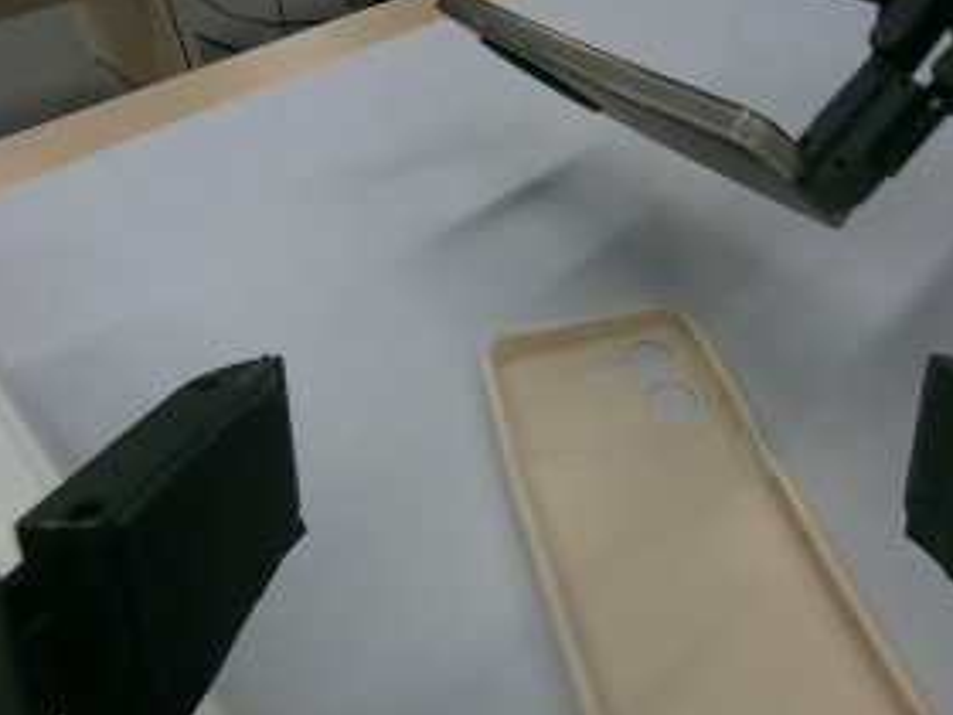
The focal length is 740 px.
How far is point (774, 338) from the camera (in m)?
0.29
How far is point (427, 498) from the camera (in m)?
0.23
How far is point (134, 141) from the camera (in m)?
0.38
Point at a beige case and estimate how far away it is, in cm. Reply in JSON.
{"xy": [723, 641], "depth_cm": 20.2}
